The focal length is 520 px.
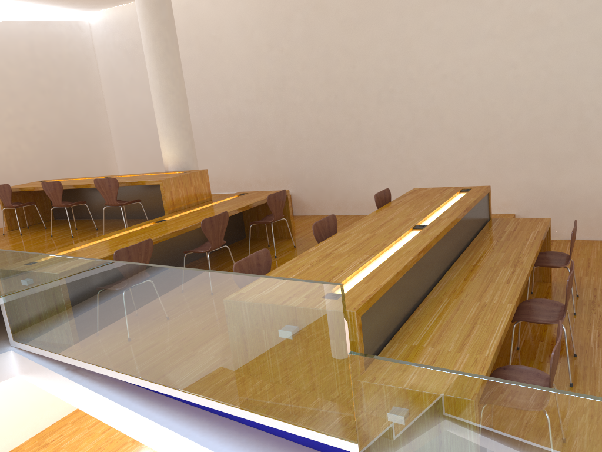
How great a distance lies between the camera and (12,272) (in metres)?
3.92

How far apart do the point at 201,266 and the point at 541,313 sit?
355 centimetres

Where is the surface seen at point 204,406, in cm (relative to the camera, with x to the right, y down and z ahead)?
(-62, 115, 332)

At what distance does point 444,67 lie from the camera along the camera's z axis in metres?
6.32

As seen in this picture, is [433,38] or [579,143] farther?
[433,38]

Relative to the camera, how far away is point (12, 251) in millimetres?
3859

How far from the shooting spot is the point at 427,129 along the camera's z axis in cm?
661

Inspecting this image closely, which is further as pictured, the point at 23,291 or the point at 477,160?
the point at 477,160

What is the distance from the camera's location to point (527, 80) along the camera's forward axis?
591 centimetres

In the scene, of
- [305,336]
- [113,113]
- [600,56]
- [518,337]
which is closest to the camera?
[305,336]

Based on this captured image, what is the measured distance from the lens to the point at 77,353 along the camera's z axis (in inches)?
144

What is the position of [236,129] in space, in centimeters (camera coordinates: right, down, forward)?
(-101, -150, 807)

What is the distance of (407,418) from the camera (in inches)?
86.8

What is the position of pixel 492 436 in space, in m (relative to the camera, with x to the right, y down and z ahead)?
(0.73, 0.81, 2.00)

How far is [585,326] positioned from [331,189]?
13.6 feet

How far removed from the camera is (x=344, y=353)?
2311 mm

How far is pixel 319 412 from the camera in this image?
2.49 meters

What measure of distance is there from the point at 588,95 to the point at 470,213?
2.50 m

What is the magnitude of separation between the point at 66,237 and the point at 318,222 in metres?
3.84

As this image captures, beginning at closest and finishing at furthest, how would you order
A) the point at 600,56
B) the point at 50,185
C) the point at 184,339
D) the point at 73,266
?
the point at 184,339 < the point at 73,266 < the point at 600,56 < the point at 50,185

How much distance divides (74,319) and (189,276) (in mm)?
1296

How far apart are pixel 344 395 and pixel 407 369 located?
1.22 feet

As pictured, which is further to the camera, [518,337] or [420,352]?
[518,337]
